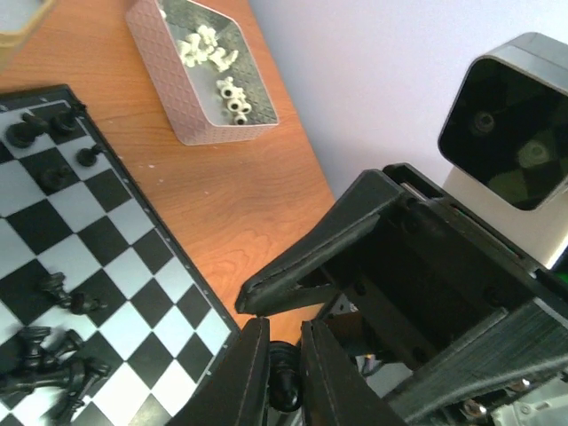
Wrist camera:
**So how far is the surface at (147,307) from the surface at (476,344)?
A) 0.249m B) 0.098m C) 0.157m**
A

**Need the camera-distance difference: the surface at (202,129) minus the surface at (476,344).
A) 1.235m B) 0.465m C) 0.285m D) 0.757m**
C

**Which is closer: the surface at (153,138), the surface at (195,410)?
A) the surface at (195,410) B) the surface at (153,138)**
A

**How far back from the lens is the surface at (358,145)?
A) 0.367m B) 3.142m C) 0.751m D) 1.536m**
C

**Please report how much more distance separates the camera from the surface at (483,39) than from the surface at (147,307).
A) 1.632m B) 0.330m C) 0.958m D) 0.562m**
B

